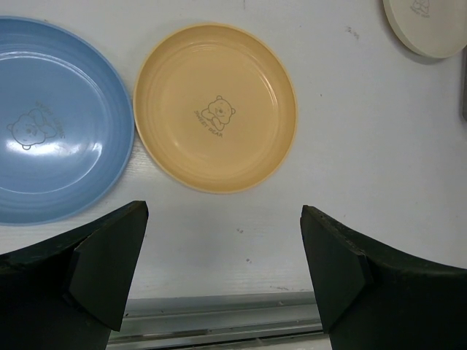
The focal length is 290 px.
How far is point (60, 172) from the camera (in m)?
0.296
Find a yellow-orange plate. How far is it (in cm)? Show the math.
Position in the image: (214, 103)
Edge pixels: (155, 48), (275, 168)
Apparent span = sqrt((275 - 155)^2 + (168 - 48)^2) = 170 px
Real span: about 19.5 cm
Depth = focal length * real span / apparent span = 290 * 19.5 / 170 = 33.3 cm
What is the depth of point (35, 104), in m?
0.289
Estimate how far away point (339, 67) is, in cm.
41.5
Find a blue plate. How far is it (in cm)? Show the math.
Position in the image: (67, 124)
Edge pixels: (67, 31), (67, 216)
Apparent span = 216 - 31 = 185 px
Real span: about 18.4 cm
Depth = focal length * real span / apparent span = 290 * 18.4 / 185 = 28.8 cm
